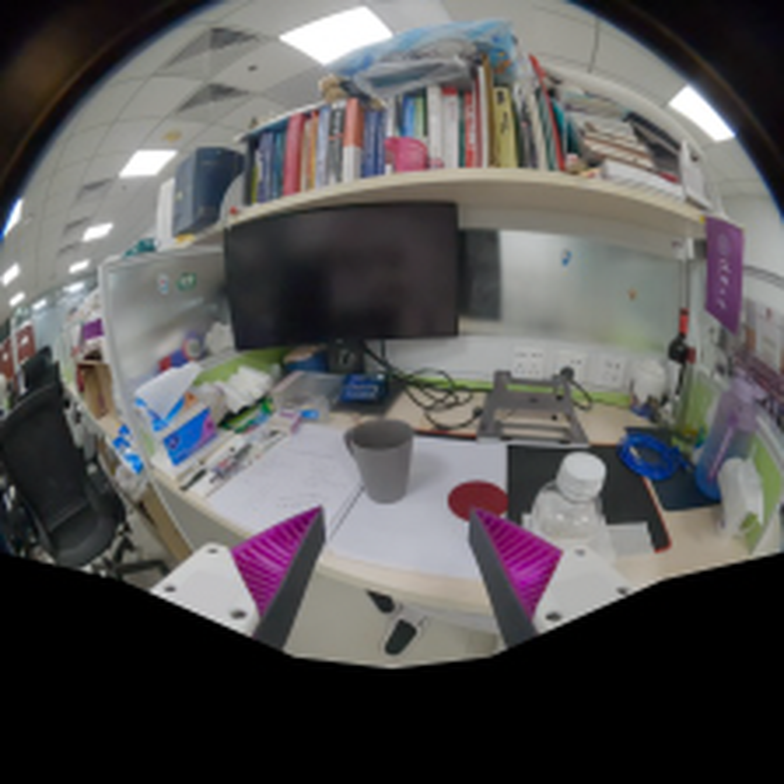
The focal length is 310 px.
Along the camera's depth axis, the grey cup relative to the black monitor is closer.
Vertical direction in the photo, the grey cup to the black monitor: up.
